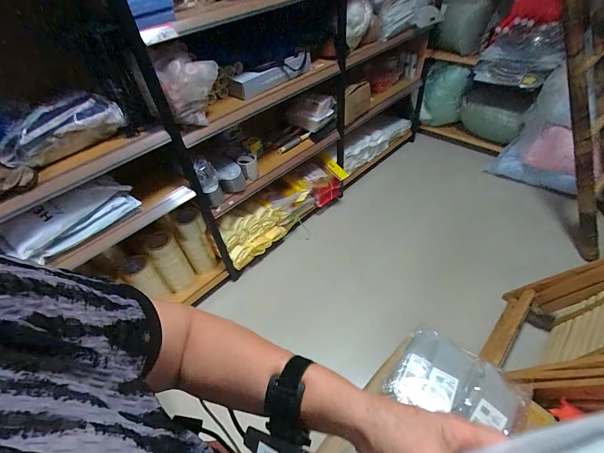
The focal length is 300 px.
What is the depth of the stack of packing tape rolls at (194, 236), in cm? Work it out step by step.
Edges: (181, 207), (206, 273)
Real size ~ 35.1 cm
Apparent size = sqrt((206 - 181)**2 + (273 - 207)**2) = 71 px
Distance from the camera = focal length * real size / apparent size = 300 * 35.1 / 71 = 148.3 cm
